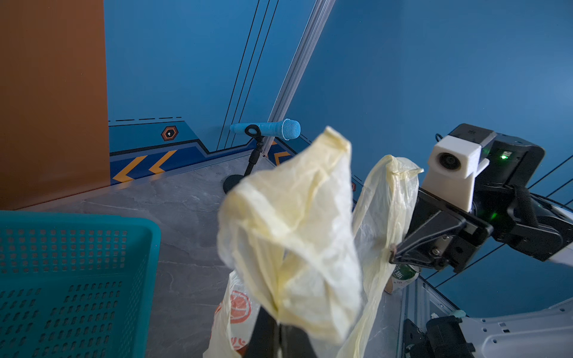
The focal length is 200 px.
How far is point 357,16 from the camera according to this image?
2.174 feet

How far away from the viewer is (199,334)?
13.85 inches

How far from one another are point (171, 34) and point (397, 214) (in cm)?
49.8

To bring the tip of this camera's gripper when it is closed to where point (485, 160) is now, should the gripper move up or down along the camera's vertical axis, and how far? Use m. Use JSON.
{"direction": "up", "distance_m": 0.065}

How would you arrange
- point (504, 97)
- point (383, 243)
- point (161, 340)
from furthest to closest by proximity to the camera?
point (504, 97)
point (161, 340)
point (383, 243)

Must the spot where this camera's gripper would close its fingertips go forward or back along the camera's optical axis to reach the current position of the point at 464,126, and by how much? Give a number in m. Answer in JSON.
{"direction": "forward", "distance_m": 0.116}

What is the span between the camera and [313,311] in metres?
0.071

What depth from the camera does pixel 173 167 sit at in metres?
0.630

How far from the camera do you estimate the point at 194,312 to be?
1.222ft

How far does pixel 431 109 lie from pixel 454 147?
1.780 feet

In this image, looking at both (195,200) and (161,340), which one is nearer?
(161,340)

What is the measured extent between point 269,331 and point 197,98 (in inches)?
22.96

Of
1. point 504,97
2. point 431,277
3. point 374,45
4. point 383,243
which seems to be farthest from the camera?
point 431,277

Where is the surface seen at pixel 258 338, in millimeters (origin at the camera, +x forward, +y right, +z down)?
(62, -7, 47)

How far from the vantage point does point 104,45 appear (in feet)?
1.106

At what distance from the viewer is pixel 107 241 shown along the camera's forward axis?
32.9 cm

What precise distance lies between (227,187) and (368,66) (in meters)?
0.603

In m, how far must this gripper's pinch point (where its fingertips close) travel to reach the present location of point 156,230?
0.329

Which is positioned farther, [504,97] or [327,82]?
[327,82]

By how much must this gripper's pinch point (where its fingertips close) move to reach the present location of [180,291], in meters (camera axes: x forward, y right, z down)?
(0.292, -0.193, 0.158)

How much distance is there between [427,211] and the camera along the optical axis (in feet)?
0.770

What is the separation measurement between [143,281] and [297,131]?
1.318 feet

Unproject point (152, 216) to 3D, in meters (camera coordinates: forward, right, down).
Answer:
(0.471, -0.301, 0.089)

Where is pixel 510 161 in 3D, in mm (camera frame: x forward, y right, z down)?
(237, 272, -16)

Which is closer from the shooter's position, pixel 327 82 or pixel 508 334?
pixel 508 334

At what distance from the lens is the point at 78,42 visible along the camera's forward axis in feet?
1.022

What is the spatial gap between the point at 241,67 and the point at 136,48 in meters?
0.284
